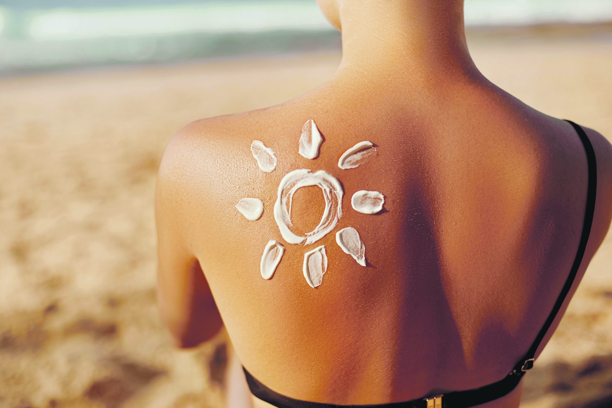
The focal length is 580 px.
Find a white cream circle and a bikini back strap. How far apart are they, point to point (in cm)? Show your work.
White cream circle: pixel (328, 196), depth: about 46.8 cm
Bikini back strap: pixel (579, 255), depth: about 51.1 cm
Difference in the image plane: about 23.0 cm
Depth difference = 51.1 - 46.8 = 4.3 cm
Total distance = sqrt(difference in the image plane^2 + depth difference^2) = sqrt(23.0^2 + 4.3^2) = 23.4 cm
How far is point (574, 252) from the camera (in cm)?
50.7
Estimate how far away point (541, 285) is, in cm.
50.3
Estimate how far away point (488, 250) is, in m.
0.48
